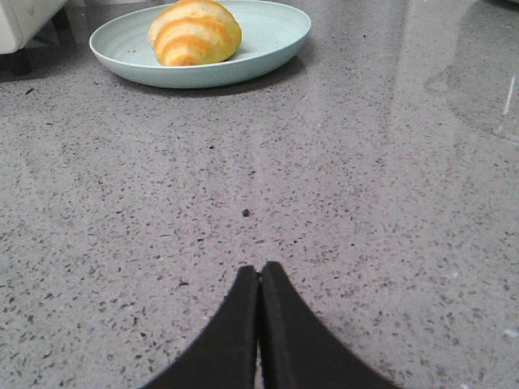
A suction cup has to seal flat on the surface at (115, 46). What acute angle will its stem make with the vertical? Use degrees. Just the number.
45
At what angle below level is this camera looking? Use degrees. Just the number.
39
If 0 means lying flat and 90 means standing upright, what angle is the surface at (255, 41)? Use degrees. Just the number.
2
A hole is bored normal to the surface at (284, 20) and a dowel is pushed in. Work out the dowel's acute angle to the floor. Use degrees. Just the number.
40
